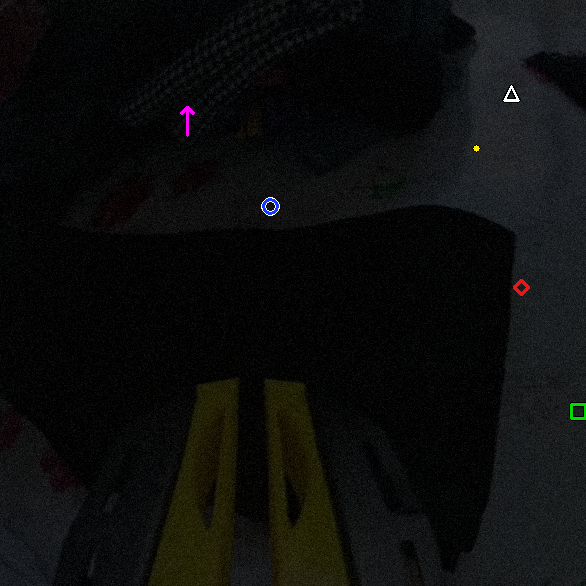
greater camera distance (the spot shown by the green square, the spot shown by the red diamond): spot shown by the red diamond
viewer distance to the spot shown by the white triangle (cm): 52
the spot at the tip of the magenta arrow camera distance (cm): 55
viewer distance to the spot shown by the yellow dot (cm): 48
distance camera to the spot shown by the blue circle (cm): 56
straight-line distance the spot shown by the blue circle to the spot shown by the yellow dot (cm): 28
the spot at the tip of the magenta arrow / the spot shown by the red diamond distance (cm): 49
